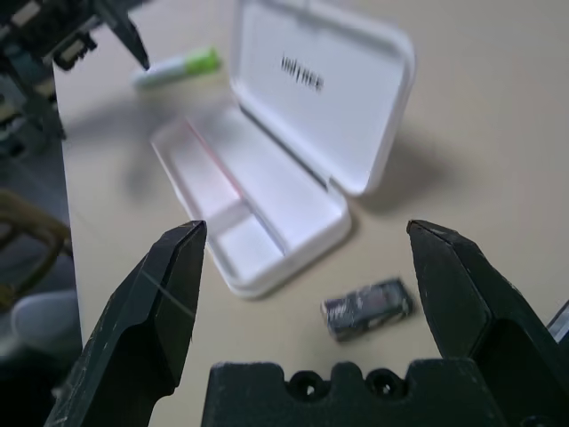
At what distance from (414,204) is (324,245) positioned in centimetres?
6.0

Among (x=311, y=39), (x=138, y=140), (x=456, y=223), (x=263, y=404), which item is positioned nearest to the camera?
(x=263, y=404)

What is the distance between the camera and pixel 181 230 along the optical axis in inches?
4.28

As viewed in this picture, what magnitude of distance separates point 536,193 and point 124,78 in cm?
46.8

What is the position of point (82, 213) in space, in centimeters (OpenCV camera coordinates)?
(-17.1, 0.0, 30.3)

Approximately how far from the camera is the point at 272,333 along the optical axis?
0.610 ft

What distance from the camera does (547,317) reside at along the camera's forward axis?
15.2 centimetres

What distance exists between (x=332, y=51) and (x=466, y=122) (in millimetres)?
107

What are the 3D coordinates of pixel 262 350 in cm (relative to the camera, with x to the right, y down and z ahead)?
(-0.8, 7.1, 18.1)

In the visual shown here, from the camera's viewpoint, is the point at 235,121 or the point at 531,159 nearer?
the point at 531,159

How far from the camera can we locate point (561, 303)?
0.154 metres

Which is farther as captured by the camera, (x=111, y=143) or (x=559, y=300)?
(x=111, y=143)

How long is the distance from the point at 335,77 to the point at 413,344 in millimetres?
152

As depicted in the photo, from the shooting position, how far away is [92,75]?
1.640 ft

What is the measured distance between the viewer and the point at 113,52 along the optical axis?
0.535m

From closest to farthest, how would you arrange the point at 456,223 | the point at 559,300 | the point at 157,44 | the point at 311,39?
the point at 559,300, the point at 456,223, the point at 311,39, the point at 157,44

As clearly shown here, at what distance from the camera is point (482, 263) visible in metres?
0.086

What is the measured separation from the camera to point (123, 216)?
28.5 centimetres

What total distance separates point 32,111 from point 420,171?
0.891ft

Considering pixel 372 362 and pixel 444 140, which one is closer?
pixel 372 362

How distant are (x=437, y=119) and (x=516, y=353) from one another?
0.211 meters

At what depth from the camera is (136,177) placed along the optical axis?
0.314m

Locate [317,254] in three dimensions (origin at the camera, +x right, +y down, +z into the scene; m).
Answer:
(0.023, 0.024, 0.209)
